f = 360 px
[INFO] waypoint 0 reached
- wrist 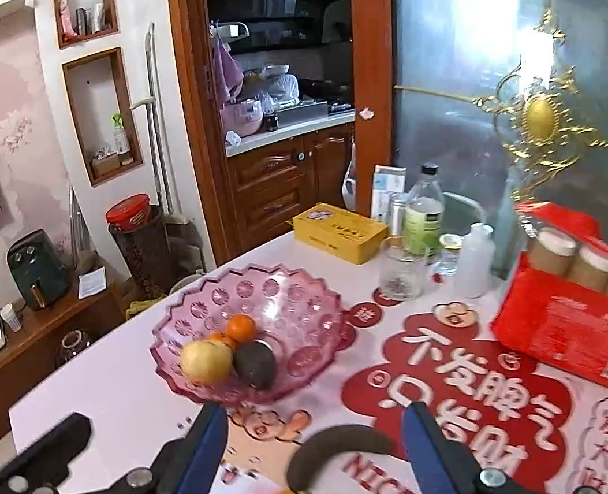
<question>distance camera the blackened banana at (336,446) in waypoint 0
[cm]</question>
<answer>approximately 35.0 centimetres</answer>
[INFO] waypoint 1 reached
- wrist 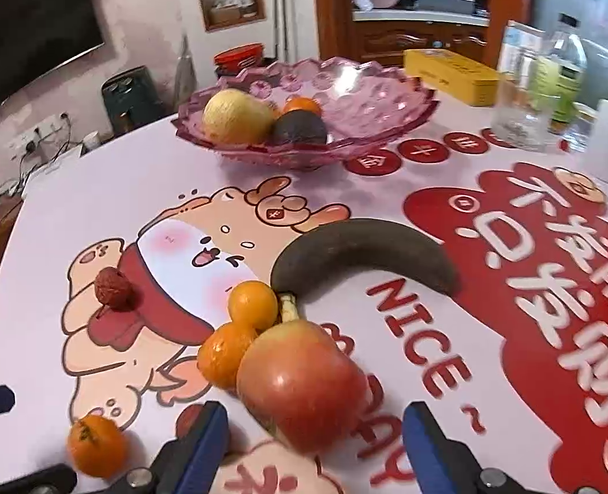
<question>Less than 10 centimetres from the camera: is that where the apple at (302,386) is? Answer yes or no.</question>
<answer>no</answer>
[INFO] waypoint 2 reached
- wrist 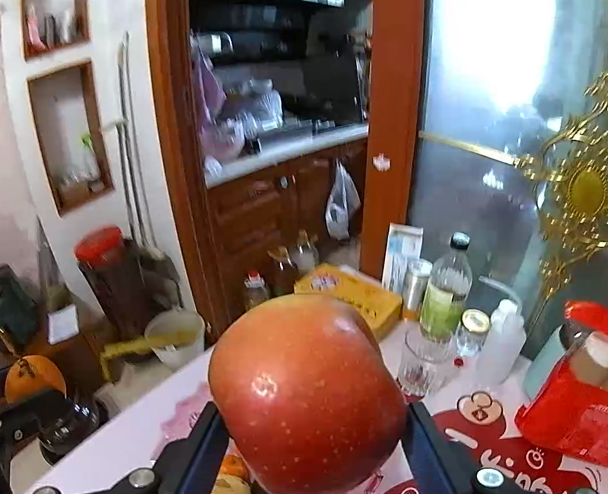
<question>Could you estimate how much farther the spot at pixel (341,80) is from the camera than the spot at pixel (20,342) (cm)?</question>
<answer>approximately 95.9 centimetres</answer>
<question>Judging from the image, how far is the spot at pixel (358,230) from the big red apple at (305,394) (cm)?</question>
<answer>approximately 214.0 centimetres</answer>
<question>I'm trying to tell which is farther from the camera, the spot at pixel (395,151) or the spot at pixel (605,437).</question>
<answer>the spot at pixel (395,151)</answer>
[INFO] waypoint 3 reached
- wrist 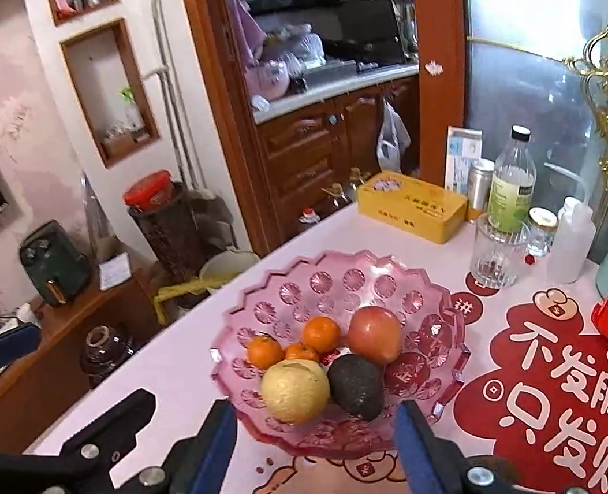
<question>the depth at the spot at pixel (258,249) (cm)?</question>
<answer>approximately 151.2 centimetres</answer>
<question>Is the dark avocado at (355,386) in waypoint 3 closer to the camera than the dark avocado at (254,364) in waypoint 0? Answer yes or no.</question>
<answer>yes</answer>
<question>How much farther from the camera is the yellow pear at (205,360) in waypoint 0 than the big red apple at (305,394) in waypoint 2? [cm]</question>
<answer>31.6 centimetres</answer>
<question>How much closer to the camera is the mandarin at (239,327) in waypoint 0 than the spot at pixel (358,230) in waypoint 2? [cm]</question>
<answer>168.7 centimetres</answer>
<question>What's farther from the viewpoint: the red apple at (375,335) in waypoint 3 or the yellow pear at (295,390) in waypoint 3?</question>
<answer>the red apple</answer>
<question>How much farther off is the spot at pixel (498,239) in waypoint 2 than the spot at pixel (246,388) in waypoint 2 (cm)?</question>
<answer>approximately 47.0 centimetres</answer>
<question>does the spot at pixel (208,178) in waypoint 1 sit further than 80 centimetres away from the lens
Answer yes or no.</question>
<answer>no</answer>
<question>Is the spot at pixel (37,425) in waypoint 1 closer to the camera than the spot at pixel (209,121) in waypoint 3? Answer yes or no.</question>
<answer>yes</answer>
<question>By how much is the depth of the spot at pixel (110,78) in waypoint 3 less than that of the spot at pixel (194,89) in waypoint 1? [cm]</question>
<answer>30.2 centimetres</answer>
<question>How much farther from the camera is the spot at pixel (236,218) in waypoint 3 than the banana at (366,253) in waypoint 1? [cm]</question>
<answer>126.8 centimetres</answer>
